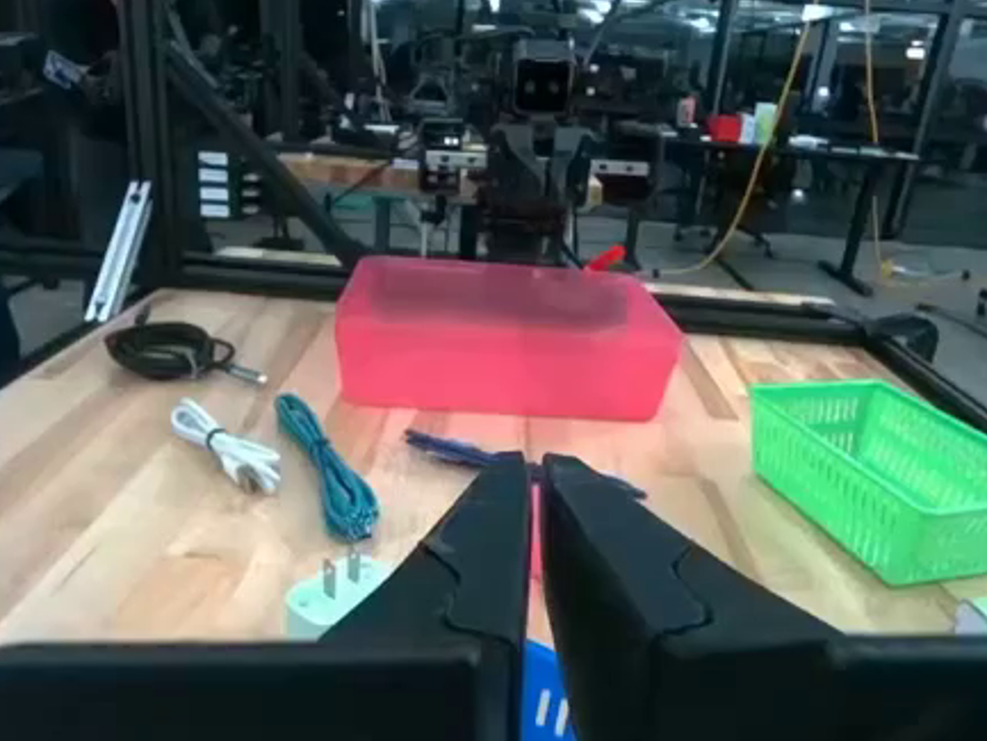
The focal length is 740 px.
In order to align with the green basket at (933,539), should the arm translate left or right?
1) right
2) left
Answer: 1) right
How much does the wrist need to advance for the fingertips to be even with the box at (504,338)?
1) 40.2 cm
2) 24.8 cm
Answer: 1) 40.2 cm
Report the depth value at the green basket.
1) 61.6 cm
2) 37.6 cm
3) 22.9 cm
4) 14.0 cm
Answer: 2) 37.6 cm
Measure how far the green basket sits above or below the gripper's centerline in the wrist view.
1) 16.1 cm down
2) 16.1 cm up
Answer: 1) 16.1 cm down
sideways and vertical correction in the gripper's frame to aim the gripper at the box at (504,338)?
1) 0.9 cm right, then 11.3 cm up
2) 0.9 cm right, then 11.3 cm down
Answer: 2) 0.9 cm right, then 11.3 cm down
